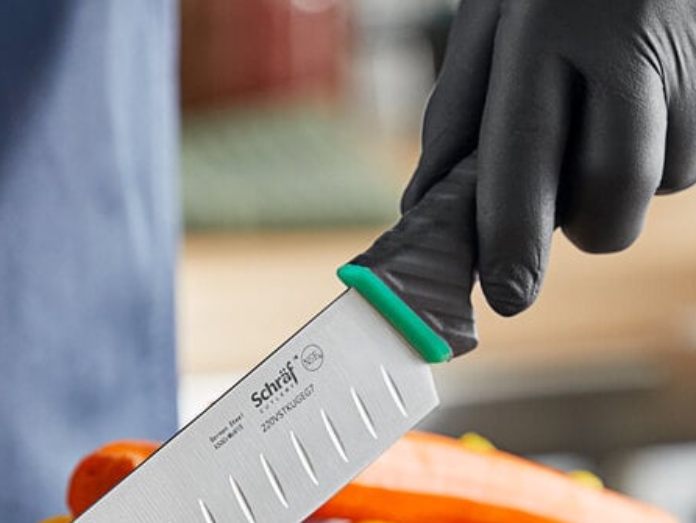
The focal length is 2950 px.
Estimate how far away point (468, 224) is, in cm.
87.3
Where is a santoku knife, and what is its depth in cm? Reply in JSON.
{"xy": [239, 466], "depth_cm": 84.8}
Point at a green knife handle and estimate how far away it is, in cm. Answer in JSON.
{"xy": [426, 269], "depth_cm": 86.4}
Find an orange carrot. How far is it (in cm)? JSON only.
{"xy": [467, 501], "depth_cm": 106.7}
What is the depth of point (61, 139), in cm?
114.6
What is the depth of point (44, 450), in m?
1.15
